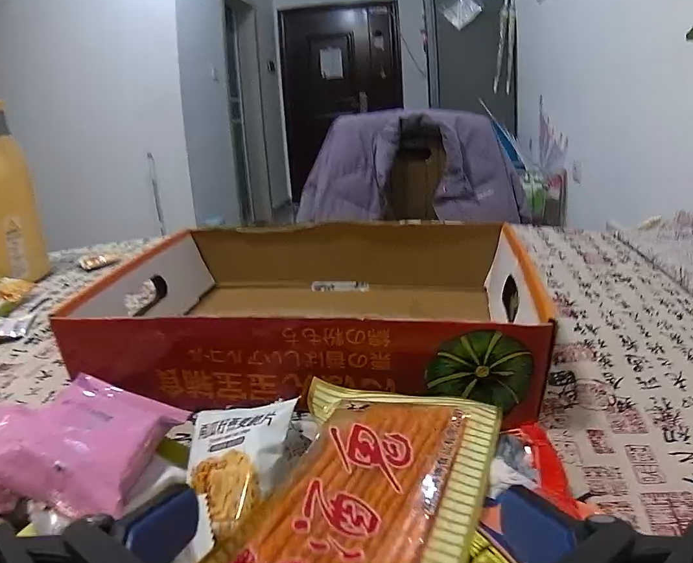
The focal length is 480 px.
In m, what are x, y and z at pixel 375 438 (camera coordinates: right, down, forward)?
(0.012, 0.063, 0.189)

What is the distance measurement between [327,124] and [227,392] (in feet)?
15.477

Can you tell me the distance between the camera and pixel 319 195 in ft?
4.294

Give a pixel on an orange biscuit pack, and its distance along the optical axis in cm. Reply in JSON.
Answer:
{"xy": [364, 511], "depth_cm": 16.0}

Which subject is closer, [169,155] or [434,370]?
[434,370]

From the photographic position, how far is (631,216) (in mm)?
1312

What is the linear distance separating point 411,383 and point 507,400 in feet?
0.180

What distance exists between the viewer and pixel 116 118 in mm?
2675

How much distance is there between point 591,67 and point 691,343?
5.186 feet

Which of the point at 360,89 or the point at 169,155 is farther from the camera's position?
the point at 360,89

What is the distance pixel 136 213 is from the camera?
2876mm

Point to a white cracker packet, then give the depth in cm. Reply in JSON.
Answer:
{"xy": [234, 459], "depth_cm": 19.3}

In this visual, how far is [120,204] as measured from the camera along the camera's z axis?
9.397ft

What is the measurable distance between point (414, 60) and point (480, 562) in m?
4.885

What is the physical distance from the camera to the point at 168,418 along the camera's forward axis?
0.762 ft

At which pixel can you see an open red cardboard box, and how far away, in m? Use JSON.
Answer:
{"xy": [299, 356], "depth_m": 0.265}

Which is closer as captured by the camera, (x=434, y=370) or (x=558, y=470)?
(x=558, y=470)

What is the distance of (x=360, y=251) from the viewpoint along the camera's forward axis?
0.474m

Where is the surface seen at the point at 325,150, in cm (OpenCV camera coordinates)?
(-5.7, -36.8, 131.6)

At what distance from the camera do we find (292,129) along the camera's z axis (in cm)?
474.4
